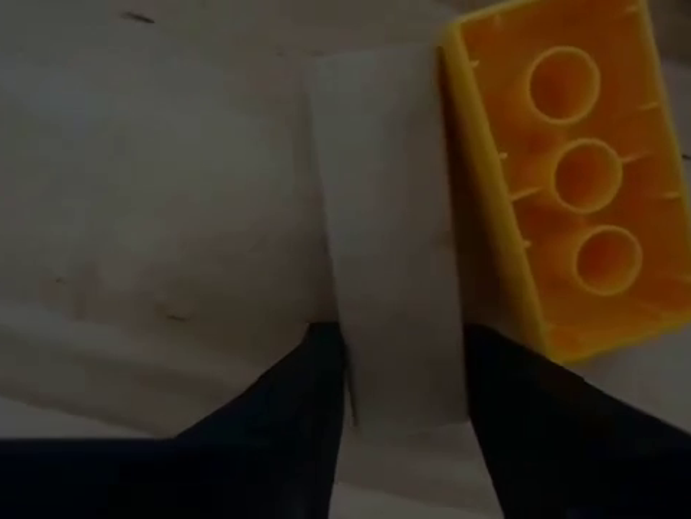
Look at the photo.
How far is the yellow studded brick at pixel 577,173 from me, looking through this camera? A rough figure will do.
=> 83 millimeters from the camera.
Depth to the pale wooden block at pixel 383,231, please. A rough figure will do.
=> 91 millimeters, roughly.
What's the depth to pixel 399,35? A rough figure will do.
=> Roughly 98 millimeters from the viewpoint.
I'd like the distance from the camera to pixel 400,221. A rough figure will do.
=> 91 millimeters, roughly.
What's the range from the camera to pixel 5,242? A rough figure will do.
=> Close to 109 millimeters.
Give me the range from the camera to pixel 554,32. A rough figure will do.
=> That's 82 millimeters.
Could you check if pixel 125,169 is closer to the camera than 240 millimeters? Yes or no?
=> Yes.
Quick one: depth of pixel 23,278? A rough figure will do.
=> Roughly 111 millimeters from the viewpoint.
